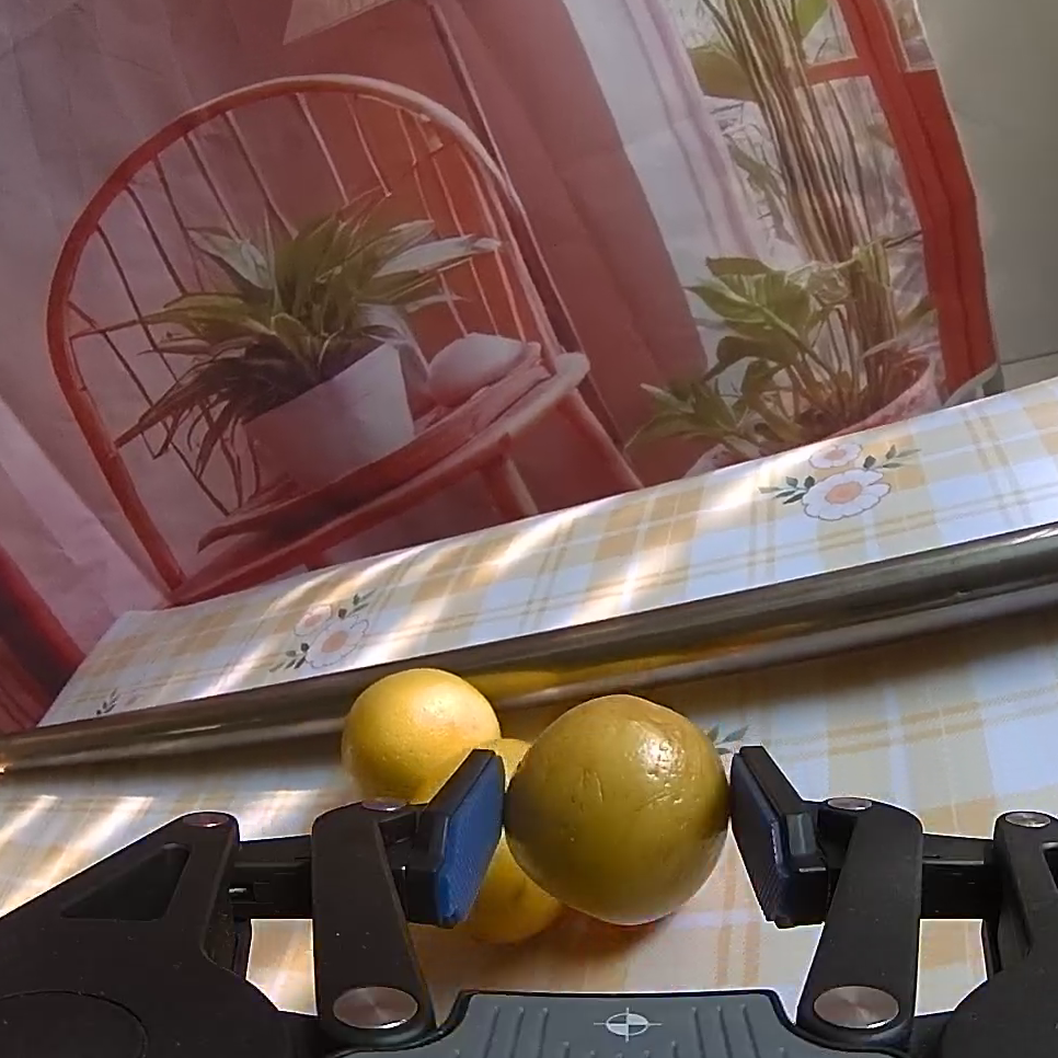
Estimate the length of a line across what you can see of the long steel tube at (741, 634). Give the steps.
Physical span ≈ 2.6 cm
Opposite edges: (733, 593), (749, 669)
Apparent span = sqrt((749 - 733)^2 + (669 - 593)^2) = 78 px
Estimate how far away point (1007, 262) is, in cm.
110.8
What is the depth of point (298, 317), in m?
0.59
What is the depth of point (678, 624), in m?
0.27
